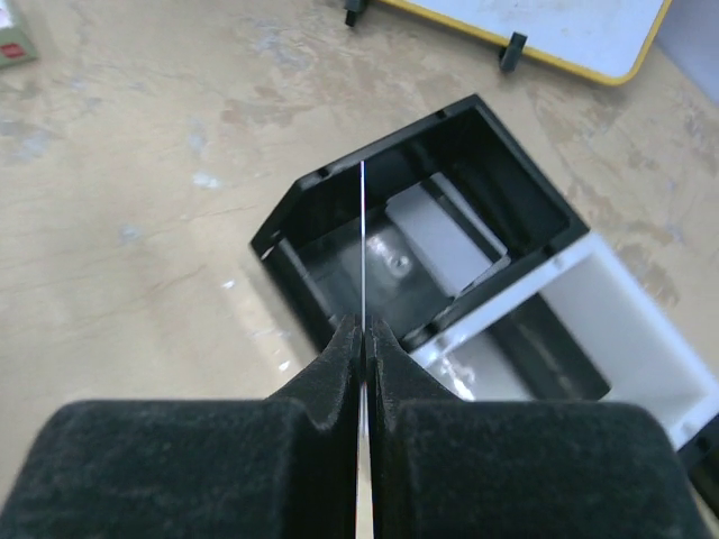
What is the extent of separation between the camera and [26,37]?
347mm

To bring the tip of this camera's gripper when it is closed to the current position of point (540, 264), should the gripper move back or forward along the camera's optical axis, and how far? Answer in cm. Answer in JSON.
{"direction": "forward", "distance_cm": 11.3}

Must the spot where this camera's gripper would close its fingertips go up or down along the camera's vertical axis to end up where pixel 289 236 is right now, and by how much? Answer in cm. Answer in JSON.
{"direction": "up", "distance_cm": 4.2}

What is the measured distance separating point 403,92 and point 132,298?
0.277m

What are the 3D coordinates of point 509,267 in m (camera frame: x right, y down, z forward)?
(0.084, -0.005, 0.260)

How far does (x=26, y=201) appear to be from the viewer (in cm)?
32.0

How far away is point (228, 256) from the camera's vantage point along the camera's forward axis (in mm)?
322

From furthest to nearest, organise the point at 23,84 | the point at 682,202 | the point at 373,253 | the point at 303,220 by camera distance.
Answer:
the point at 682,202 > the point at 23,84 > the point at 373,253 > the point at 303,220

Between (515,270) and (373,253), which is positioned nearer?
(515,270)

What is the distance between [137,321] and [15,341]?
78mm

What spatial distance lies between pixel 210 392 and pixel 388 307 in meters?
0.134

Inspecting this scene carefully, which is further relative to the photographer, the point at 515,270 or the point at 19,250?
the point at 19,250

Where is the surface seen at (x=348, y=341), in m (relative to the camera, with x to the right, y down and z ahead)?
(-0.005, 0.017, 0.114)

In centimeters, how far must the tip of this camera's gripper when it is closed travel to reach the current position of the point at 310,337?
13.7

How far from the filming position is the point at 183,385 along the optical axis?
29.0cm

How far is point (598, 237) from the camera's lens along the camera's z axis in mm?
267

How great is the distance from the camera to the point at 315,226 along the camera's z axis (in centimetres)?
30.6

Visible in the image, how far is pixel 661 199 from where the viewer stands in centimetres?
38.0

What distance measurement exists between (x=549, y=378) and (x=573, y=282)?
2.79 inches

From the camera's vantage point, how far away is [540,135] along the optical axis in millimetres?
388

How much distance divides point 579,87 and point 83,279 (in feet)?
1.477

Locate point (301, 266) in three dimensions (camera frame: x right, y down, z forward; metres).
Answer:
(-0.041, -0.006, 0.279)

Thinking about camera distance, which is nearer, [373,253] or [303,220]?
[303,220]

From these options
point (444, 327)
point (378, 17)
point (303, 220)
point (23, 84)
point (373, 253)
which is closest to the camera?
point (444, 327)

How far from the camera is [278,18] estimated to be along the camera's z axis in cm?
40.1

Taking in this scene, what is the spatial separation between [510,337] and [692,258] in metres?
0.185

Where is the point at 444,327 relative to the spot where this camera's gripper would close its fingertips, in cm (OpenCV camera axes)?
(4.4, 1.3, 9.4)
